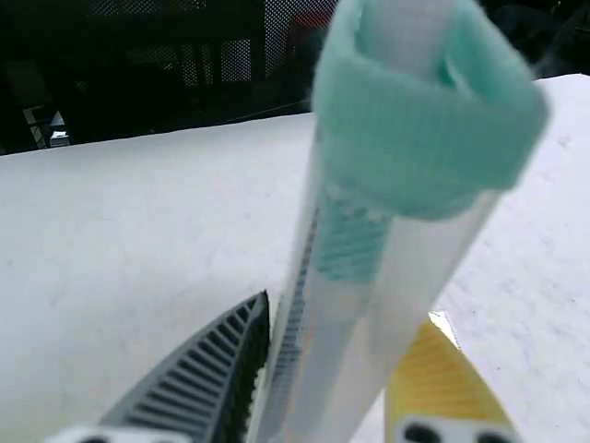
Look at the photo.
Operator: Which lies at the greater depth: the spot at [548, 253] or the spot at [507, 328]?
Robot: spot at [548, 253]
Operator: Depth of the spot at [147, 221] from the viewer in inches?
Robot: 14.1
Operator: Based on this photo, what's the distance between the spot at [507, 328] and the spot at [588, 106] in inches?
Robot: 17.6
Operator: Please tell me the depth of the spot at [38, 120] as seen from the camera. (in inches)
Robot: 61.0
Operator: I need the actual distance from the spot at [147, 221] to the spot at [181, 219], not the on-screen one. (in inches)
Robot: 1.1
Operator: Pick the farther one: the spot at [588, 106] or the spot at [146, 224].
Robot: spot at [588, 106]
